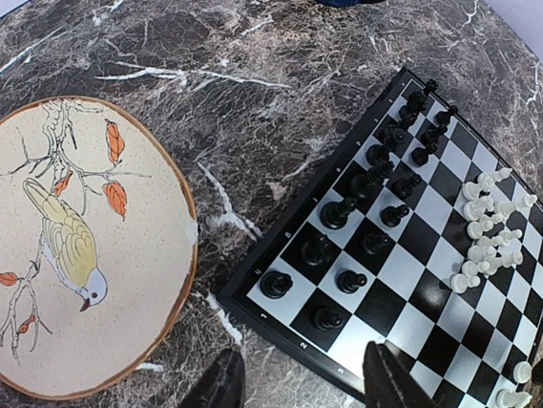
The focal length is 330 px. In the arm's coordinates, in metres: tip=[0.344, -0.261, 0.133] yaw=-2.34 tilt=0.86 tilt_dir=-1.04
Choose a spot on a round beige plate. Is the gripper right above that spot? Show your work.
Round beige plate: at (87, 254)
Spot straight below the gripper: (250, 339)
Offset right in the picture ≈ -0.111 m
Offset up in the picture ≈ 0.046 m
Picture right, in the arm's axes = (cos(yaw), sin(yaw)) = (cos(-2.34), sin(-2.34)) = (-0.696, -0.718)
Picture up, in the arm's axes = (-sin(yaw), cos(yaw)) = (0.718, -0.696)
Move = offset right * picture right + offset up * picture up = -0.111 * (-0.696, -0.718) + 0.046 * (0.718, -0.696) = (0.110, 0.048) m
Goal = tip + move = (0.344, -0.261) + (0.110, 0.048) = (0.454, -0.213) m
Distance to move = sqrt(0.110^2 + 0.048^2) = 0.120 m
Lined up (within 0.02 m)? 0.120 >= 0.02, so no
